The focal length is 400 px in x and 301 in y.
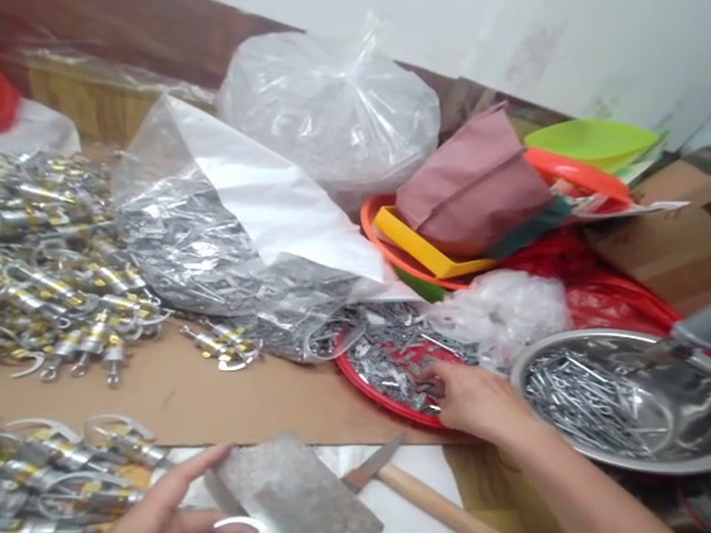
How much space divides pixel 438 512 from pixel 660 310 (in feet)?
1.391

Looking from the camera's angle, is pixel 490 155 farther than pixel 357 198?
No

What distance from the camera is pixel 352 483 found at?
0.913 feet

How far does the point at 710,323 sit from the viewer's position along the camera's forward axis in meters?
0.275

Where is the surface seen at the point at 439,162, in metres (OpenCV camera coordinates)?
(0.095, -0.150, 0.498)

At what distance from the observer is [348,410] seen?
350mm

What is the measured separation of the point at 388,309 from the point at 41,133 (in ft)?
1.955

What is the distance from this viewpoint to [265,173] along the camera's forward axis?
0.478 metres

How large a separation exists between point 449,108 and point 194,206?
0.503 metres

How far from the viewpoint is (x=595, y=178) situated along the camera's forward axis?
1.628ft

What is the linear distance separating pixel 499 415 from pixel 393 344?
0.600ft

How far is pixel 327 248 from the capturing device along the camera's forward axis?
17.04 inches

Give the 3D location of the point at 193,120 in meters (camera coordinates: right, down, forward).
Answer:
(-0.154, -0.179, 0.425)

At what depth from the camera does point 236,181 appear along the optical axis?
1.497 ft

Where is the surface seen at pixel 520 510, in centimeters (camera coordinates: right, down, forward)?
(14.5, 28.0, 30.5)

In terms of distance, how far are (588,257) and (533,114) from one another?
0.302 metres

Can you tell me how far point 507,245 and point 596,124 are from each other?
14.85 inches

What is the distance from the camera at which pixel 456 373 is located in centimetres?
34.2

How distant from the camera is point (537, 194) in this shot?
424mm

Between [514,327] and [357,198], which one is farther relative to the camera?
[357,198]
